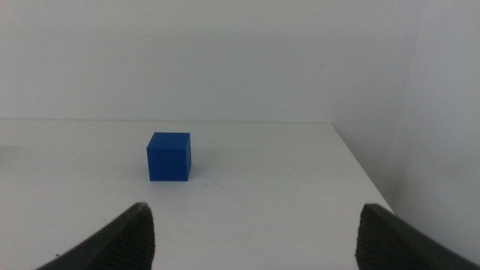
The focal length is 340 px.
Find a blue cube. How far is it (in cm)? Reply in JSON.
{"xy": [168, 156], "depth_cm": 44.6}
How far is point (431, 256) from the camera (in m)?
0.08
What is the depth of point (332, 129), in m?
0.65
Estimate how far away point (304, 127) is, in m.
0.66
